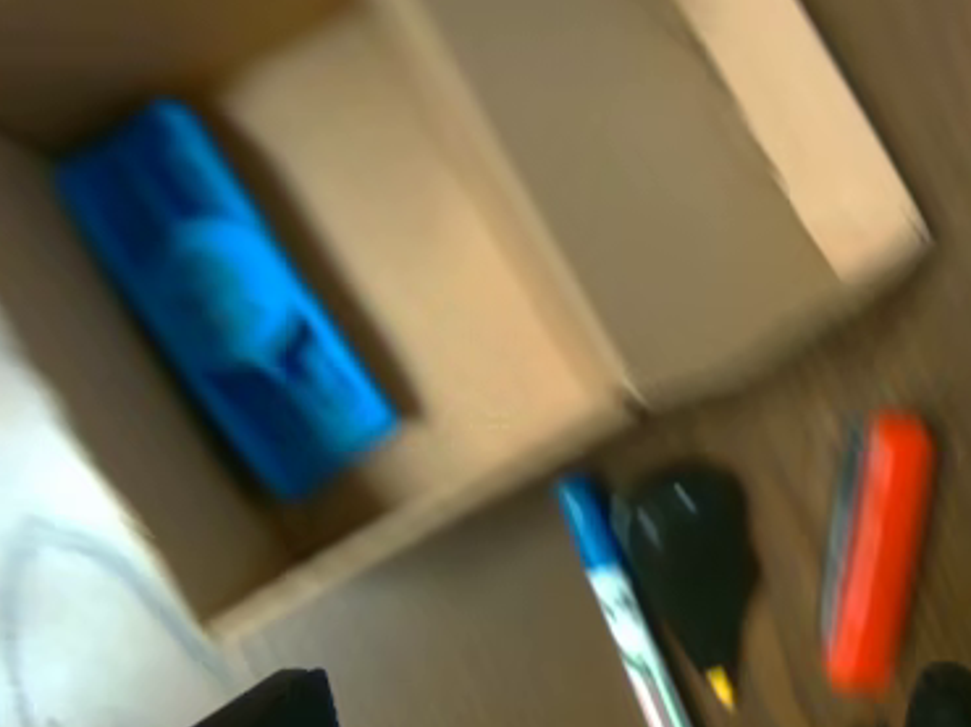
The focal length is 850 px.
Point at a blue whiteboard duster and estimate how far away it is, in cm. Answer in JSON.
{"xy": [177, 232], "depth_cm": 30.4}
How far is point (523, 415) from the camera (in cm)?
33.8
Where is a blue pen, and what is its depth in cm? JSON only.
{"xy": [583, 513], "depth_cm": 32.8}
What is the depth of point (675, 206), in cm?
27.9
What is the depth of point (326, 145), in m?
0.33
